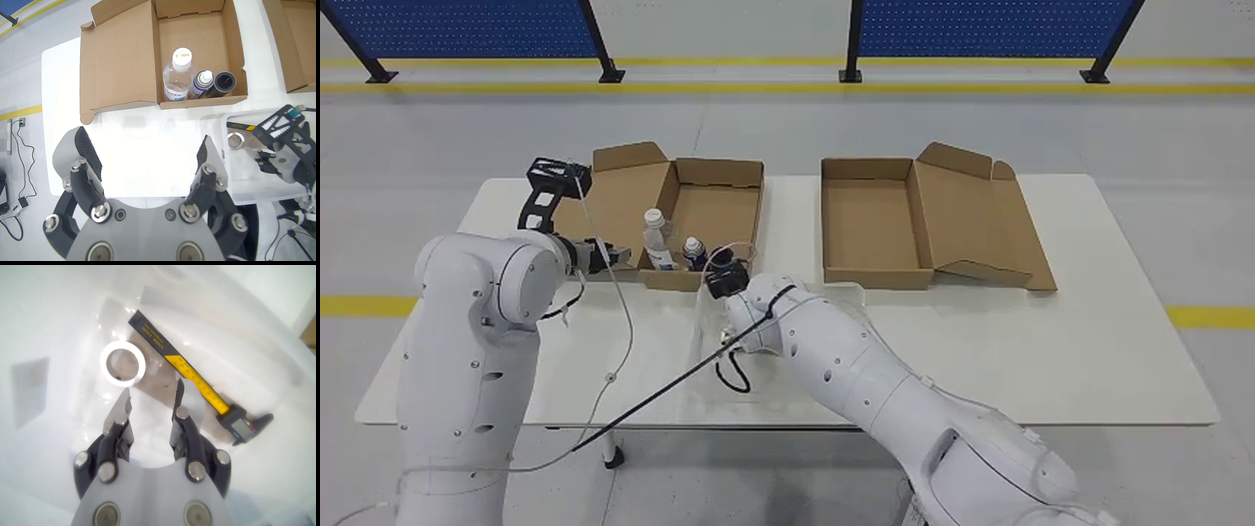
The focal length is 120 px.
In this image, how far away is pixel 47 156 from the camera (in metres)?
0.447

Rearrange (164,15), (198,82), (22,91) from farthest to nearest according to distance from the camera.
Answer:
(22,91) → (164,15) → (198,82)

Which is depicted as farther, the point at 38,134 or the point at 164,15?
the point at 38,134

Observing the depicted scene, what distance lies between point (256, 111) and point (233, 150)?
124mm

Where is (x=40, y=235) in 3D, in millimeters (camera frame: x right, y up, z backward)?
(-1385, -1319, -1324)

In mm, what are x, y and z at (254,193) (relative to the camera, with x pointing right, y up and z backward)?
(300, -175, -319)

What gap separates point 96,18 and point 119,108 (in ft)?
1.061

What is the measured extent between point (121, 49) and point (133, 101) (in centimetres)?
17.9

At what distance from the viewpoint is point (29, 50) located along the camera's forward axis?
146.7 cm

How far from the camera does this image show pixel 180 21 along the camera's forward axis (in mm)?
357

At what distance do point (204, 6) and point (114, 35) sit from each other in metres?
0.288

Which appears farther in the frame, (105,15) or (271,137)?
(105,15)

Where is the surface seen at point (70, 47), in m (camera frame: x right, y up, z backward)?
(-0.303, 0.326, -0.431)

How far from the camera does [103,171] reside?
1.323 feet

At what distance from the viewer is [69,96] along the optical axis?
1.412 feet

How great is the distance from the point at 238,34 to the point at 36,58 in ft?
7.254

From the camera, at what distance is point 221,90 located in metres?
0.271

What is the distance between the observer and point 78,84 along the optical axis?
1.389 feet

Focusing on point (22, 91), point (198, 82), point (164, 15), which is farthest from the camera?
point (22, 91)

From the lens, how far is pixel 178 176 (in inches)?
14.09

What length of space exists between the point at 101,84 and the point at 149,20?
0.227 metres

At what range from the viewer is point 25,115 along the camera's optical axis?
1432mm

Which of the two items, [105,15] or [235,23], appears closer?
[235,23]
